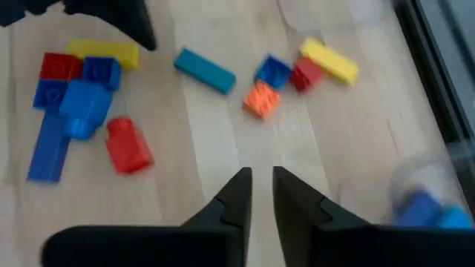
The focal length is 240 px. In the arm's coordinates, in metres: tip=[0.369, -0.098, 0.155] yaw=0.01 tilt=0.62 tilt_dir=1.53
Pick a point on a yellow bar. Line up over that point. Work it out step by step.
Yellow bar: pixel (105, 52)
Where the gripper would land: (243, 189)
Error right in the picture ≈ -0.160 m
Error up in the picture ≈ 0.153 m
Picture right, in the arm's axes = (cos(yaw), sin(yaw)) = (cos(0.01), sin(0.01)) = (1.000, 0.010)
Picture up, in the arm's axes = (-sin(yaw), cos(yaw)) = (-0.010, 1.000)
Move = error right × picture right + error up × picture up = -0.160 × (1.000, 0.010) + 0.153 × (-0.010, 1.000) = (-0.162, 0.151) m
Target = tip + move = (0.369, -0.098) + (-0.162, 0.151) = (0.207, 0.053) m
Length of the move = √((-0.162)² + 0.151²) = 0.221 m
Lined up to begin with (within 0.02 m)? 0.221 ≥ 0.02, so no
